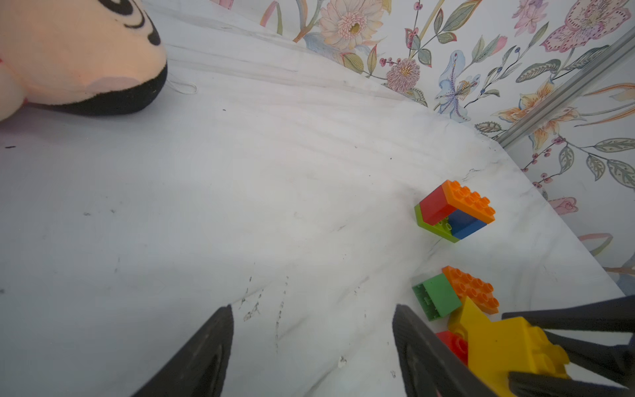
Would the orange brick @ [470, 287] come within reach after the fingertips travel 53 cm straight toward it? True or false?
True.

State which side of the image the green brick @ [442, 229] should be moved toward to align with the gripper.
Left.

